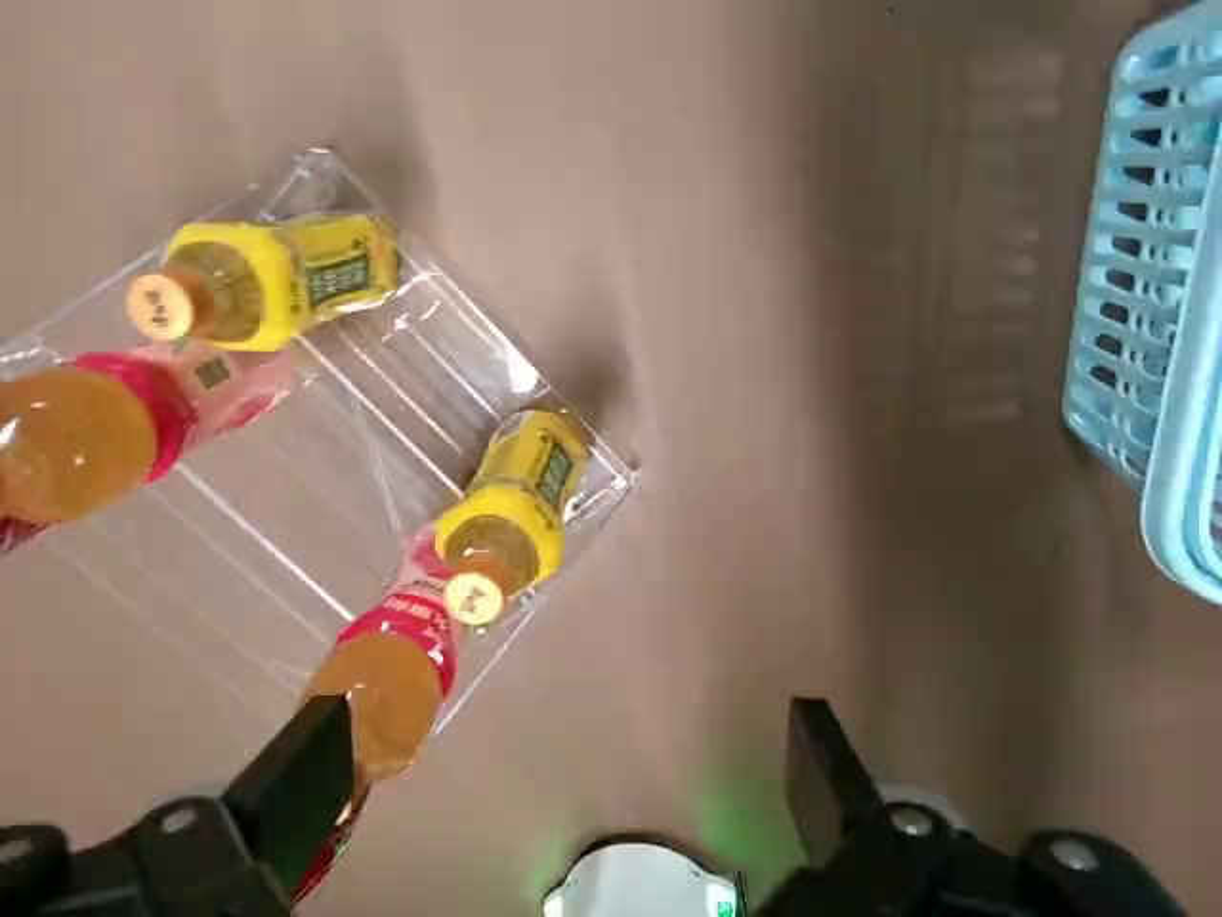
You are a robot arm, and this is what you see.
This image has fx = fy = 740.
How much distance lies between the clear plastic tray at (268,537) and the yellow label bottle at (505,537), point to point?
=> 32.0 centimeters
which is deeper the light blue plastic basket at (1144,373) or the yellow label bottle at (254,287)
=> the light blue plastic basket
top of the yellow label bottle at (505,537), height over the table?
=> 22.0 centimeters
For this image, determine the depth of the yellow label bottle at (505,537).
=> 38.0 centimeters
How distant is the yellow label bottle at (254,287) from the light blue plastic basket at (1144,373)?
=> 47.1 centimeters
